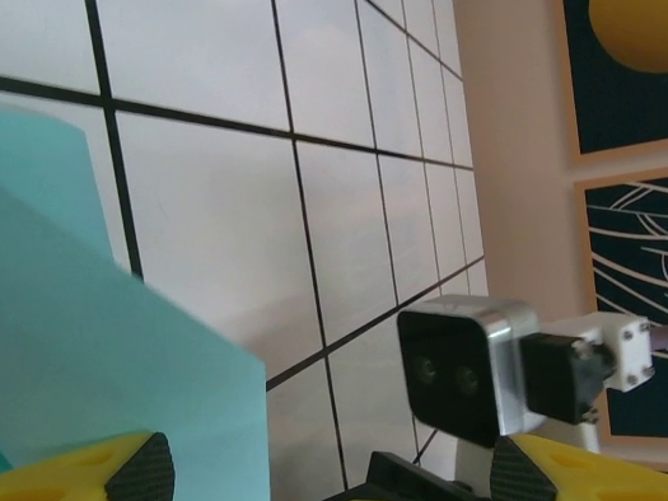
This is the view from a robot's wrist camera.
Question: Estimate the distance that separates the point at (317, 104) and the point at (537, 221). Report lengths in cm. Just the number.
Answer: 44.4

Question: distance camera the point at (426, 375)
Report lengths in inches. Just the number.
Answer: 6.5

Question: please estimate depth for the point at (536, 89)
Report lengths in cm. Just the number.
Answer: 60.1

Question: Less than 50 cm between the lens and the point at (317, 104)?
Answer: yes

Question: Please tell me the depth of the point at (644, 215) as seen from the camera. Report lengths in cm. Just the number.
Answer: 57.2

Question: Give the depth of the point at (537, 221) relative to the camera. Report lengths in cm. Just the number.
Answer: 61.7

